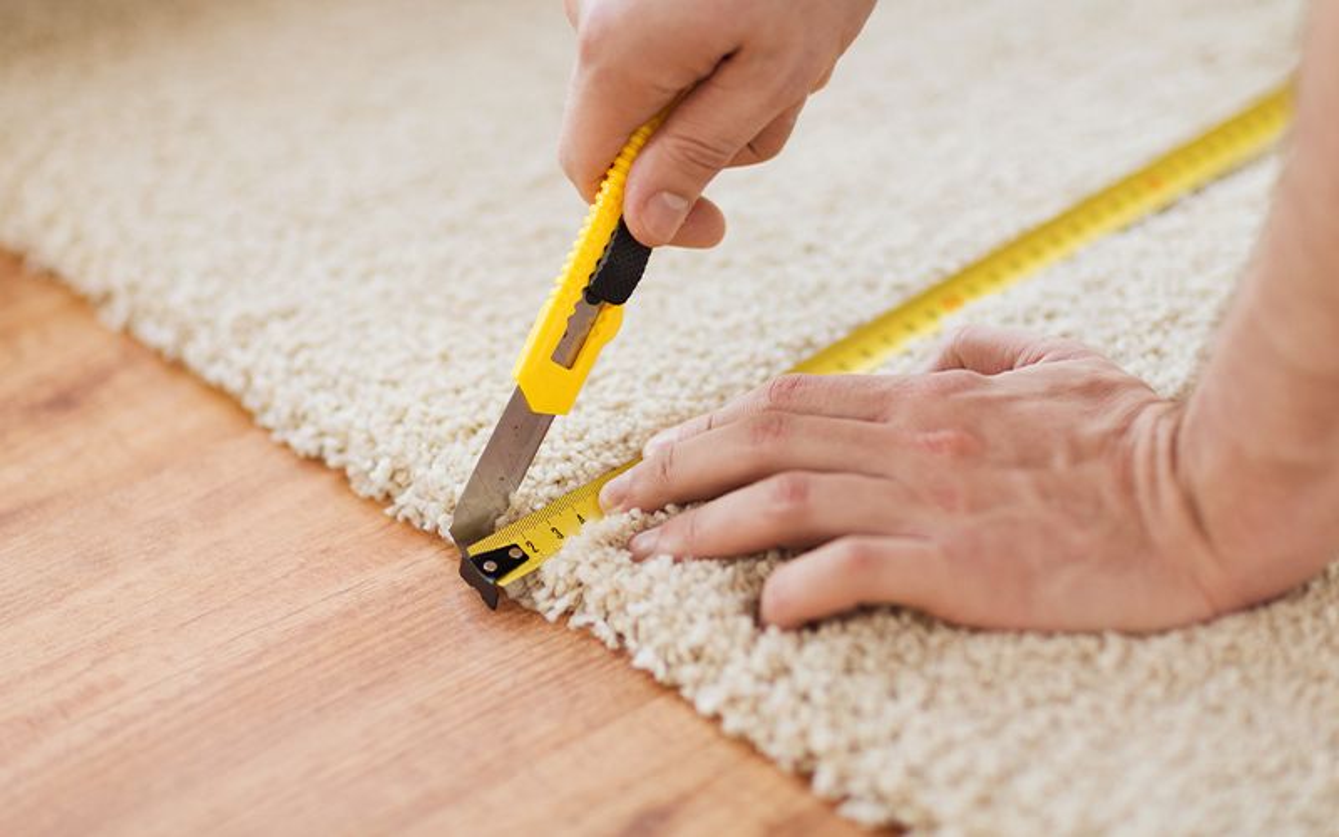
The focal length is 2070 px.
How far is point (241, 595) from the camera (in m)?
0.492
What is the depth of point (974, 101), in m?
0.721
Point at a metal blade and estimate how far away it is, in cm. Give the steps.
Pixel: (514, 444)
Edges: (461, 551), (588, 303)
Span in pixels = √((588 - 461)² + (551 - 303)²) = 279 px
Physical span ≈ 6.7 cm
Depth = focal length × physical span / span in pixels = 2070 × 6.7 / 279 = 49.7 cm
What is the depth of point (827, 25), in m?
0.488
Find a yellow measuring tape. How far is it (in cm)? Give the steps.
Pixel: (964, 287)
Edges: (469, 548), (1286, 106)
Span in pixels = √((1286 - 469)² + (548 - 106)²) = 929 px
Physical span ≈ 27.6 cm
Depth = focal length × physical span / span in pixels = 2070 × 27.6 / 929 = 61.5 cm
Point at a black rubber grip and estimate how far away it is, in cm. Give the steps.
Pixel: (618, 268)
Edges: (598, 303), (631, 233)
Span in pixels = √((631 - 598)² + (303 - 233)²) = 77 px
Physical span ≈ 1.8 cm
Depth = focal length × physical span / span in pixels = 2070 × 1.8 / 77 = 48.4 cm
